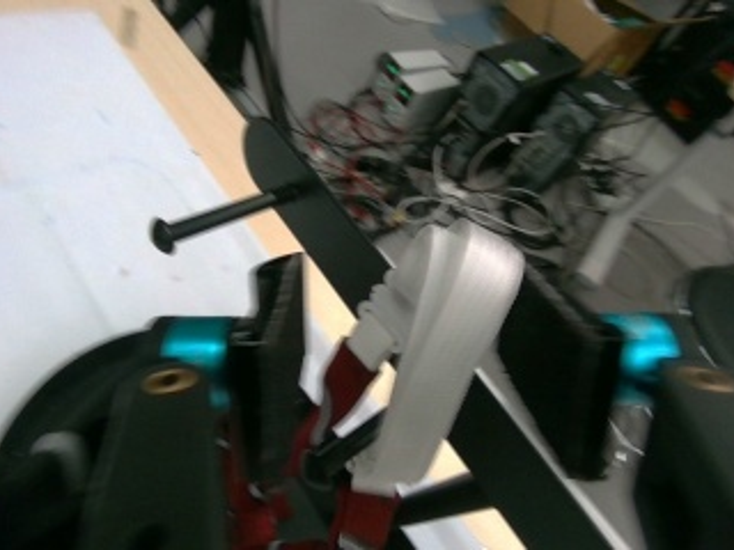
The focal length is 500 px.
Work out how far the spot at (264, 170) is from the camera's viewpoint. I'd estimate 14.5 cm.
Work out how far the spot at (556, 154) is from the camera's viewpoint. I'd estimate 153.1 cm.
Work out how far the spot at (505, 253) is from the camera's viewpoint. I'd estimate 8.6 cm.
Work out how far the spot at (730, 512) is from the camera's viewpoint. I'd estimate 5.0 cm.
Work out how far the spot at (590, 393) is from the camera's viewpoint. I'd estimate 7.6 cm.
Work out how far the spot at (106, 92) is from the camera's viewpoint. I'd estimate 39.2 cm.
